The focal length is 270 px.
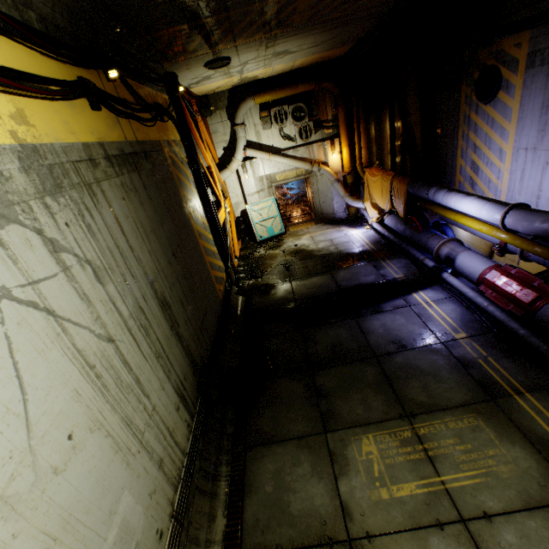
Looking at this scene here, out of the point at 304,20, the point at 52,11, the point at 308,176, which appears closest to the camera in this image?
the point at 52,11

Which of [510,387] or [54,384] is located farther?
[510,387]

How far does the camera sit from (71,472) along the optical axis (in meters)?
2.33

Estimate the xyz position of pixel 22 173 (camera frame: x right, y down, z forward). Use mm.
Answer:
(-2309, -924, 2518)

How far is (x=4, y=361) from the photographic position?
201 cm

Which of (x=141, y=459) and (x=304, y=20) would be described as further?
(x=304, y=20)

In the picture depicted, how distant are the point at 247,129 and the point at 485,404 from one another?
13607 mm

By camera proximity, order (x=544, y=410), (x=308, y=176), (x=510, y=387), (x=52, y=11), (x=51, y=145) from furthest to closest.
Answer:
(x=308, y=176) > (x=510, y=387) > (x=544, y=410) > (x=52, y=11) > (x=51, y=145)

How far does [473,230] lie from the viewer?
7.61 metres

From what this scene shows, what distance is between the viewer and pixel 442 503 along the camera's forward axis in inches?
148

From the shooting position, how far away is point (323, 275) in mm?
10062

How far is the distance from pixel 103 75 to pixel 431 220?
373 inches

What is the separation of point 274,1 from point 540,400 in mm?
8735

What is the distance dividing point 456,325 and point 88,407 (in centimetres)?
724

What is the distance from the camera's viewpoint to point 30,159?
104 inches

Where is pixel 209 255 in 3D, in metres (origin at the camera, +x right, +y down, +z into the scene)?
(-1.91, -0.57, 8.09)

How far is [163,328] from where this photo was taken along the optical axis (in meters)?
4.41

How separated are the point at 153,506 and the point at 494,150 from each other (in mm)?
10207

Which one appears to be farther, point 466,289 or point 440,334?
point 466,289

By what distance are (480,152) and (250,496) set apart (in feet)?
32.4

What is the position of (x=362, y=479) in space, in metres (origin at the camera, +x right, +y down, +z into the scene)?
(1.35, 3.16, 4.23)

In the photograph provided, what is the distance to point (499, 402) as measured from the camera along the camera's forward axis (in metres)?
4.76

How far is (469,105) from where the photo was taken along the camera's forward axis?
25.3ft
